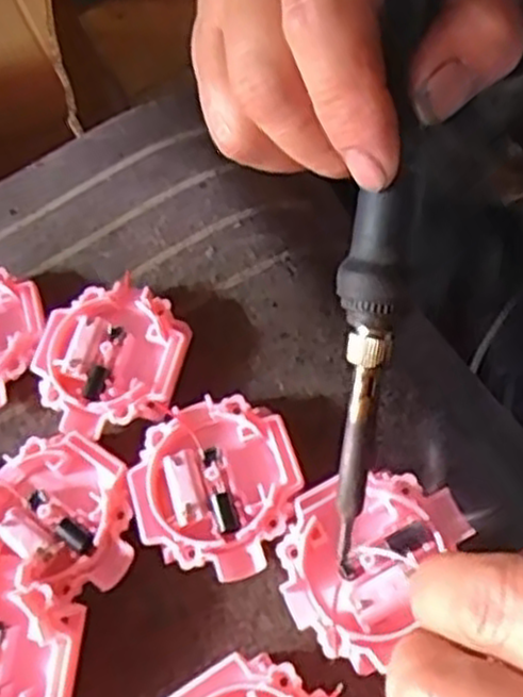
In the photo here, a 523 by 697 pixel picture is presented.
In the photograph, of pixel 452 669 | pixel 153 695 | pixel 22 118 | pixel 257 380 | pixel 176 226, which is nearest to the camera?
pixel 452 669

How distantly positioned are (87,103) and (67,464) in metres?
0.565

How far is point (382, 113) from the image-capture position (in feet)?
0.626

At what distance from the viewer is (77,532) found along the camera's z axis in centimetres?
25.7

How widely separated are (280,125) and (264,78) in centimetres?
1.3

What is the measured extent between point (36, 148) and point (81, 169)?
600mm

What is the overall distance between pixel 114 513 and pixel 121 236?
110mm

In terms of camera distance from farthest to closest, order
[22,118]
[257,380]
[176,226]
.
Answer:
1. [22,118]
2. [176,226]
3. [257,380]

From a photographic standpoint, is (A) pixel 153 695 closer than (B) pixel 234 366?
Yes

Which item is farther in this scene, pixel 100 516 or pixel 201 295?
pixel 201 295

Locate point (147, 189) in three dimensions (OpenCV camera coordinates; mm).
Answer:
(-46, -64, 320)

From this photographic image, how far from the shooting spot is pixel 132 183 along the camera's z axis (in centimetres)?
32.3

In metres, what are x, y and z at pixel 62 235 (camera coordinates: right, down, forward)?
(-0.080, -0.045, 0.321)

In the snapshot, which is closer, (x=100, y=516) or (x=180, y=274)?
(x=100, y=516)

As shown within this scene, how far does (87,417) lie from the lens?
27.8 centimetres

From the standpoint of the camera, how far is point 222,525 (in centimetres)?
25.1

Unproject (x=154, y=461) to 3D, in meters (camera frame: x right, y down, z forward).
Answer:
(-0.034, 0.035, 0.263)

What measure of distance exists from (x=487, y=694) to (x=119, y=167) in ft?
0.782

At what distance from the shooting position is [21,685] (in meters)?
0.247

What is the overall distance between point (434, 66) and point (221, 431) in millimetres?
136

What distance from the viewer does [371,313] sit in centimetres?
21.5

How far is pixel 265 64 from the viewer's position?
0.196 m

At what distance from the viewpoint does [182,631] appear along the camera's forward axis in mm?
254
